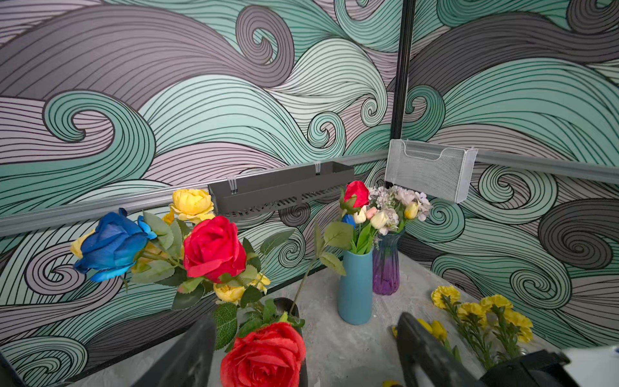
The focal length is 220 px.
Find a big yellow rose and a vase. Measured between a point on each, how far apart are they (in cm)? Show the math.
Big yellow rose: at (192, 206), depth ~ 29.7 cm
Vase: at (355, 282), depth ~ 57.8 cm
Offset across the image ~ 35.2 cm
Depth offset = 57.8 - 29.7 = 28.1 cm
Distance = sqrt(offset across the image**2 + depth offset**2) = sqrt(35.2**2 + 28.1**2) = 45.0 cm
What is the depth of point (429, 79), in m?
0.74
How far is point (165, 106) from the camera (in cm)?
49.7
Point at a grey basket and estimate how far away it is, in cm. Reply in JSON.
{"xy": [435, 171], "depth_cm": 70.0}
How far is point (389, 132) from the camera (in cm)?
88.1
